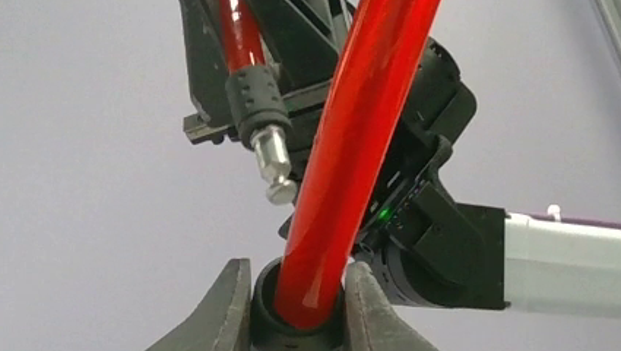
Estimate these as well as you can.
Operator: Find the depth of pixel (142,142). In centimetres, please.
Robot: 71.5 cm
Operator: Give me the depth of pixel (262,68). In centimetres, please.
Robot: 21.4 cm
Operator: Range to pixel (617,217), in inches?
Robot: 27.1 in
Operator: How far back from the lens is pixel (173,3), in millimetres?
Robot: 720 mm
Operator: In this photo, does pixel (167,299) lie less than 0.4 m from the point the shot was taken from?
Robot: no
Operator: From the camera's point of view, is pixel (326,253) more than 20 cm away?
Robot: no
